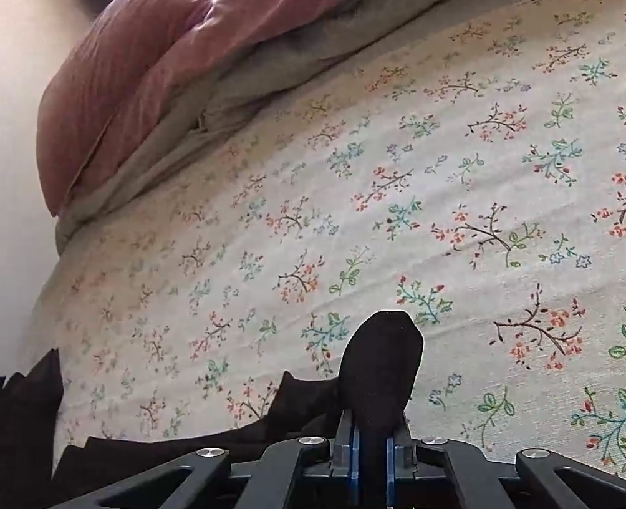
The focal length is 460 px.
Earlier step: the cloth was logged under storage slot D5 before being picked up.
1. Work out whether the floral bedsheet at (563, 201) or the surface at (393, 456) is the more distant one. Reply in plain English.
The floral bedsheet at (563, 201).
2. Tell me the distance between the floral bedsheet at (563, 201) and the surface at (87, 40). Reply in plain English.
Around 98.6 cm, point to point.
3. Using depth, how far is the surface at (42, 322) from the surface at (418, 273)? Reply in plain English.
Around 88.4 cm.
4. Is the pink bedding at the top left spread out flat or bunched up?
It is bunched up in a thick heap.
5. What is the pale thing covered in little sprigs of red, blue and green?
A floral bedsheet
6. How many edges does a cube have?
A cube has twelve edges.
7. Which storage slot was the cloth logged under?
Slot D5
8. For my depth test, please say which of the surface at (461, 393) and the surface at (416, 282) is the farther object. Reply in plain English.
That's the surface at (416, 282).
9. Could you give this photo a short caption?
Gripper holding black cloth over a bed
